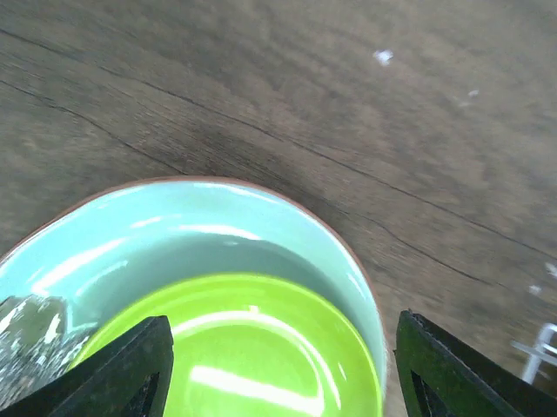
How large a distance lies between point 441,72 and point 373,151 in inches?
2.59

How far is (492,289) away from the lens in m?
0.217

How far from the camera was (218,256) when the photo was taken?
0.520 ft

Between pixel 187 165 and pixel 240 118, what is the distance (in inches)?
1.42

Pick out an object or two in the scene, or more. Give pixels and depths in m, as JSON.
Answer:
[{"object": "dish", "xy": [261, 348], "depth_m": 0.167}]

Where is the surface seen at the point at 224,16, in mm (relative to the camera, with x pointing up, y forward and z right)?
(99, 171, -29)

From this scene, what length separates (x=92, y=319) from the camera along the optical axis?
0.152 meters

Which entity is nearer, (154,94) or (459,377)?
(459,377)

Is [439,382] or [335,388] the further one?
[335,388]

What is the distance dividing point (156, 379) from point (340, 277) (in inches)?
4.06

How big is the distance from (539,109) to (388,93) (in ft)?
0.360

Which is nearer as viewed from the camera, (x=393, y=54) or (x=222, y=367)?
(x=222, y=367)

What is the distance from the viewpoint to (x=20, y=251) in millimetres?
134

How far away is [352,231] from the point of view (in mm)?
192

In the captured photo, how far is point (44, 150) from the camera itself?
154 millimetres

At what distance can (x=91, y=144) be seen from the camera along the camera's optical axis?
6.25 inches

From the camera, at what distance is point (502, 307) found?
0.220 m

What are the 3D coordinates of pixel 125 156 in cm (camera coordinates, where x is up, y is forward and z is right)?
(2.6, 16.3, -7.5)
